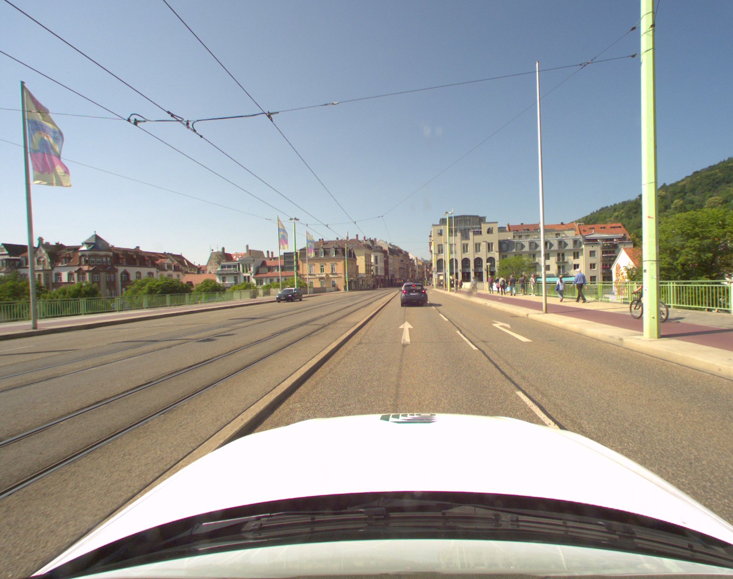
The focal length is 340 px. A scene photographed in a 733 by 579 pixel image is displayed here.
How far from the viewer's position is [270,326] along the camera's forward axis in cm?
1256

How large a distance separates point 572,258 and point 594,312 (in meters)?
70.7

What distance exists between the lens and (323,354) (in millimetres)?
7168

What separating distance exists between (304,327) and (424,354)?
6.05m

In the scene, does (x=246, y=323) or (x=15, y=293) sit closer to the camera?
(x=246, y=323)

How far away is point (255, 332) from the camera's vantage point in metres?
11.1

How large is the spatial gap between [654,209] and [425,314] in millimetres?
10191

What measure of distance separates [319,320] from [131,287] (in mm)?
88892

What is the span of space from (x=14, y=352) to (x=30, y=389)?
22.1 feet

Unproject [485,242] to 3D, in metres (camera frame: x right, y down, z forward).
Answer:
(27.39, -10.63, 75.13)

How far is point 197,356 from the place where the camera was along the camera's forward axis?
298 inches

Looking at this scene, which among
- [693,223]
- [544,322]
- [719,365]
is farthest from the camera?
[693,223]

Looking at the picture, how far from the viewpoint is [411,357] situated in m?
6.88

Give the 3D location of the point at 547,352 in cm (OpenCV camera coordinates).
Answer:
(380, 131, 674)

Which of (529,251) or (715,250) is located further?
(529,251)

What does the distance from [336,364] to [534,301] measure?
16578 mm

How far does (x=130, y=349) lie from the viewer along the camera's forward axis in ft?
29.7

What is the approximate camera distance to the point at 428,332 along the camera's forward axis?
1022 centimetres

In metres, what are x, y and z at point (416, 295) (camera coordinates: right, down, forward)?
(3.22, 0.34, 21.10)

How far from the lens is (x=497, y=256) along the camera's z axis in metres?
74.7

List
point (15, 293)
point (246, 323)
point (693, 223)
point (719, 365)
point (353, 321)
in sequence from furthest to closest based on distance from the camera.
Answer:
point (15, 293) → point (693, 223) → point (246, 323) → point (353, 321) → point (719, 365)

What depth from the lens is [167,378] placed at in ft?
19.5

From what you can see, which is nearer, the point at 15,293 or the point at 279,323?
the point at 279,323
